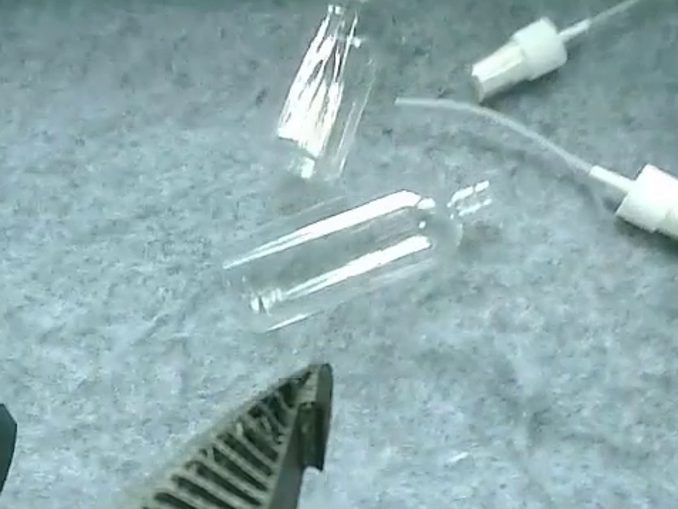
measured depth of pixel [529, 13]: 31.1 centimeters
pixel [172, 275] depth beyond pixel [627, 202]: 5.6 centimeters
distance from camera to pixel [583, 236]: 26.5 centimeters
viewer distance to pixel [95, 303]: 31.1 centimeters
pixel [370, 118] distance from lens: 31.1 centimeters
